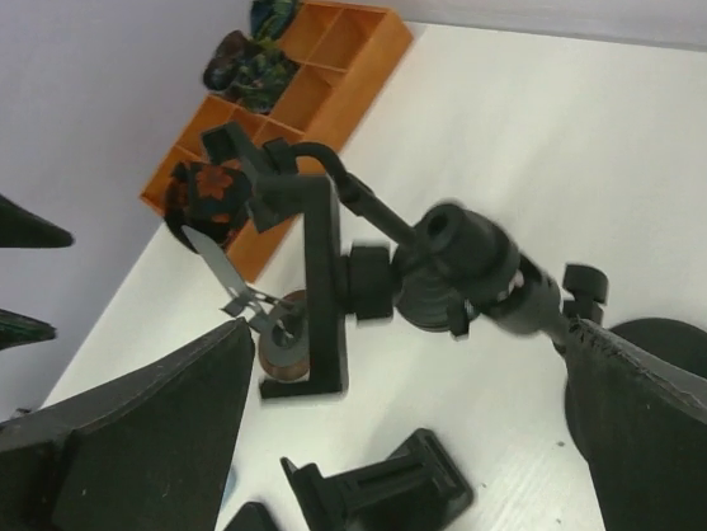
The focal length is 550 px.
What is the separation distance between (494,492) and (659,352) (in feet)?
0.49

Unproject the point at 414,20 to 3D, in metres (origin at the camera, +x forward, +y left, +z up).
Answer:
(0.659, -0.076, 0.296)

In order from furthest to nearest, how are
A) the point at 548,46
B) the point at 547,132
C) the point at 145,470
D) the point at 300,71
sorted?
the point at 300,71 → the point at 548,46 → the point at 547,132 → the point at 145,470

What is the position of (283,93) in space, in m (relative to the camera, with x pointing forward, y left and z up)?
(0.678, 0.082, 0.208)

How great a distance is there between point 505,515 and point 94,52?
2.398 ft

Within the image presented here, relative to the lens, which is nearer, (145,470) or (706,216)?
(145,470)

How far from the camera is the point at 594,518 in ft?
1.08

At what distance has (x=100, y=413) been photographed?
0.287 ft

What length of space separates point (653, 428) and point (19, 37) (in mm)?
810

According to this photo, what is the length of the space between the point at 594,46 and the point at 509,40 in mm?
96

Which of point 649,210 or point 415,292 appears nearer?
point 649,210

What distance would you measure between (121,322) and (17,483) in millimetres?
765

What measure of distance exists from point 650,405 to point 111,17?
820 millimetres

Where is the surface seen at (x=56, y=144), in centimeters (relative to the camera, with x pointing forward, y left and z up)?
(76.1, 38.4, 15.9)

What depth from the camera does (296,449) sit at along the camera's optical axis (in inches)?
19.79

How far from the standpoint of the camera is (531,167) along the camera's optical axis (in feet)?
1.54

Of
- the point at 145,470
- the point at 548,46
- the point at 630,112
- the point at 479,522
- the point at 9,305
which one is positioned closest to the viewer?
the point at 145,470

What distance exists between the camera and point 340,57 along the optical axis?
2.269 feet

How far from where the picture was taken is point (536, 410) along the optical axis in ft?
1.25

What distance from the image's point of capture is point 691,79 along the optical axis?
40.9 cm

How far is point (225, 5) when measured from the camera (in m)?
0.82

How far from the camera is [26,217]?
44.9 cm

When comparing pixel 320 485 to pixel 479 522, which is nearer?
pixel 320 485
